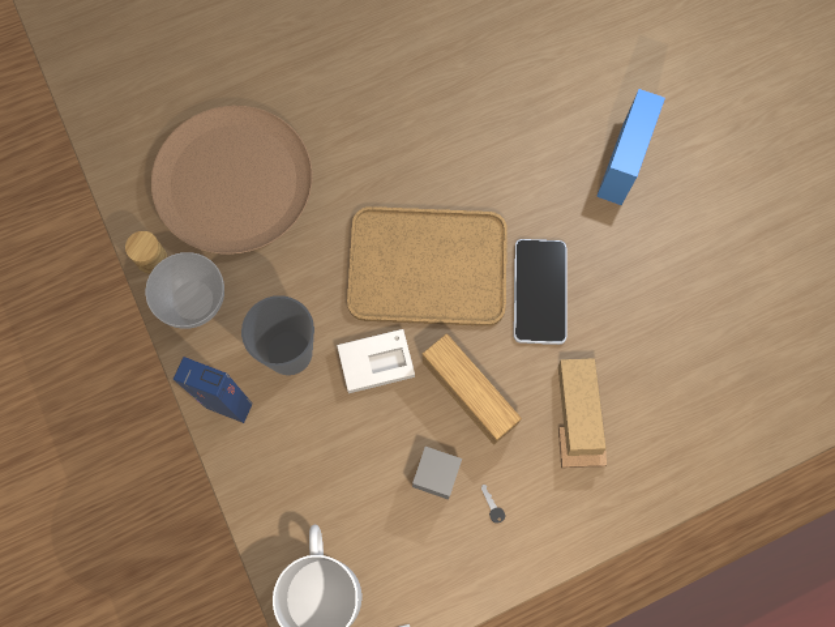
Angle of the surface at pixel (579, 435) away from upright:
81 deg
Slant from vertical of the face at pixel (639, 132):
90 deg
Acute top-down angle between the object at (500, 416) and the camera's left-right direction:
50 deg
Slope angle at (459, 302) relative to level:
0 deg
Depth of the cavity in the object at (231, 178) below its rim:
0.013 metres
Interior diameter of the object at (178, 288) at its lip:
0.095 metres
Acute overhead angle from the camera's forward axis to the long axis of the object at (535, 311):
1 deg
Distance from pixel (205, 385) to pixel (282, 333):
0.211 metres
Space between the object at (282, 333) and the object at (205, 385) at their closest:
0.037 metres
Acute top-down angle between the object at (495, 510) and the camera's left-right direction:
66 deg
